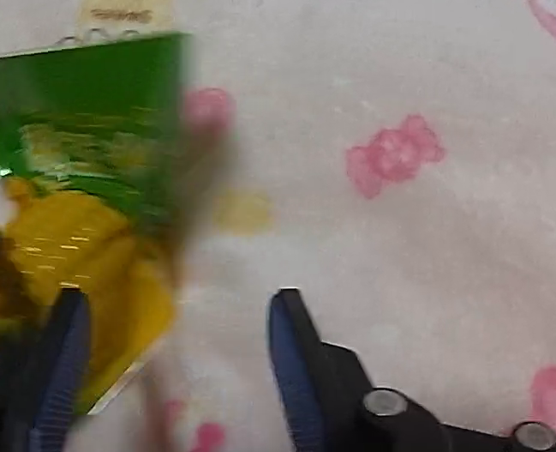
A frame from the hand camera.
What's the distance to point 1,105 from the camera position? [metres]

0.145 m.

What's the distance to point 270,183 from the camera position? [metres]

0.169 m.

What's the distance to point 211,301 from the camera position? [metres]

0.160 m.

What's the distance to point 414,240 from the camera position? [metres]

0.160 m.

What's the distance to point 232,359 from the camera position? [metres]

0.154 m.

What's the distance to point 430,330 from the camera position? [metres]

0.151 m.

